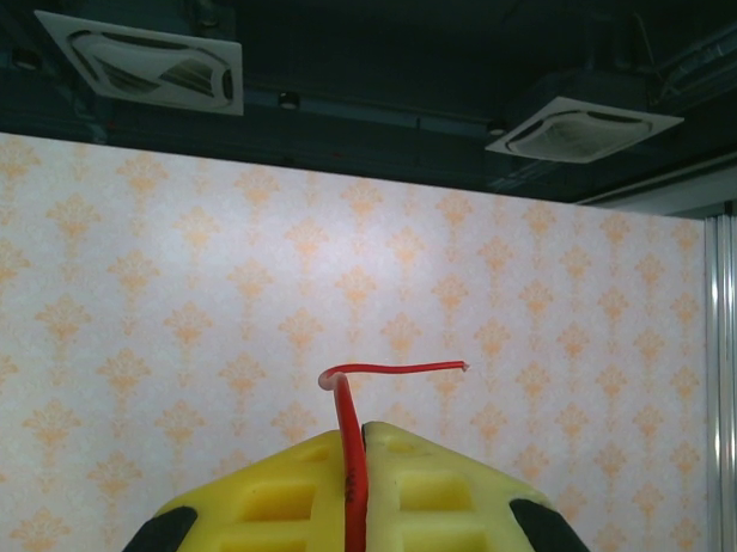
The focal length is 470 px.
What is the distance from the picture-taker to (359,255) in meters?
0.66

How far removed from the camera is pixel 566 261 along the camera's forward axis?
0.74 m

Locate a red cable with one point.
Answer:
(343, 408)

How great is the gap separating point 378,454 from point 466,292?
63.6cm

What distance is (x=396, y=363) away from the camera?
2.173 ft

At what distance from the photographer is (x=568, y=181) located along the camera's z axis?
3719mm

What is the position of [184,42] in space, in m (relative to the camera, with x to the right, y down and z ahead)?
(-0.949, -1.209, 2.393)

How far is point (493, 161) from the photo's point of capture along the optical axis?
12.254 ft

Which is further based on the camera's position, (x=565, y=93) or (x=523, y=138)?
(x=523, y=138)

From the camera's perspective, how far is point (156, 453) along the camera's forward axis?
0.57 meters

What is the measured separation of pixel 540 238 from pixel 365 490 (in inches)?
28.43

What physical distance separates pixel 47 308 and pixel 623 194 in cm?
395.6

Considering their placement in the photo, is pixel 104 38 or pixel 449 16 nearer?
pixel 104 38

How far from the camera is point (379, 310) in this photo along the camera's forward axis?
66.0cm

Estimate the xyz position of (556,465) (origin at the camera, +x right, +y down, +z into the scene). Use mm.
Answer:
(287, 289, 718)

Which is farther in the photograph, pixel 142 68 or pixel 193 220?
pixel 142 68

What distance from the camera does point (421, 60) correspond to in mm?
3224

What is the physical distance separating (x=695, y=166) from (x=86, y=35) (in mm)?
3821
